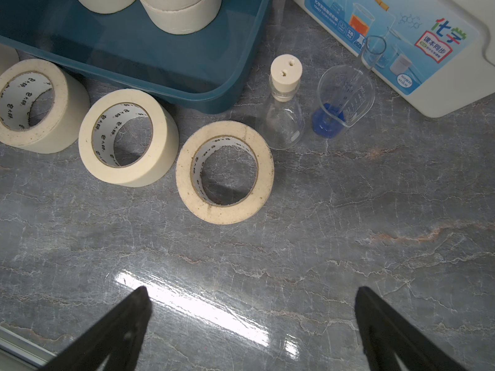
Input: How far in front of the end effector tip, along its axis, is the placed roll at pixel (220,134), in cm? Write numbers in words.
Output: nineteen centimetres
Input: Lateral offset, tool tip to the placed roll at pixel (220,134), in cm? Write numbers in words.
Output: left: four centimetres
